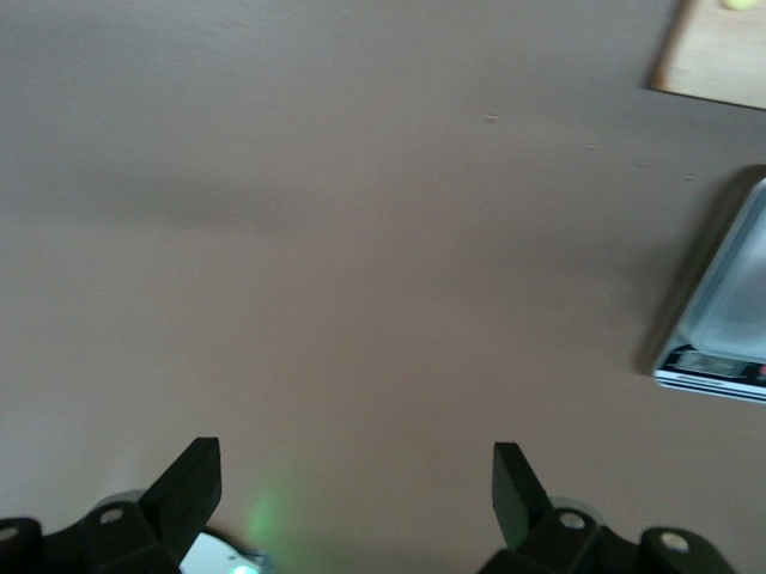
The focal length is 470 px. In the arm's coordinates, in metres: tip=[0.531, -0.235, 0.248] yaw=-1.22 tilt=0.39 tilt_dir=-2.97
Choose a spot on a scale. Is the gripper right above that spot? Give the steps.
Scale: pixel (724, 311)
Going straight down, the gripper lands at: (396, 227)
Offset right in the image ≈ 0.262 m
Offset up in the image ≈ -0.053 m
Image right, in the arm's axes = (cos(yaw), sin(yaw)) = (cos(-1.22), sin(-1.22)) = (0.344, -0.939)
Image up, in the arm's axes = (-sin(yaw), cos(yaw)) = (0.939, 0.344)
Move = offset right * image right + offset up * image up = 0.262 * (0.344, -0.939) + (-0.053) * (0.939, 0.344) = (0.040, -0.264) m
New position = tip + move = (0.531, -0.235) + (0.040, -0.264) = (0.571, -0.499) m
Distance to move = sqrt(0.040^2 + (-0.264)^2) = 0.267 m
Lined up (within 0.02 m)? 0.267 >= 0.02, so no
